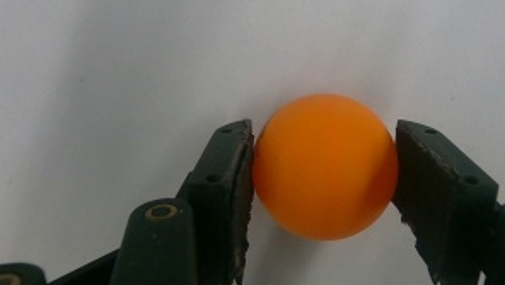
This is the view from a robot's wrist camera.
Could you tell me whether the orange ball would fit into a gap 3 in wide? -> Yes
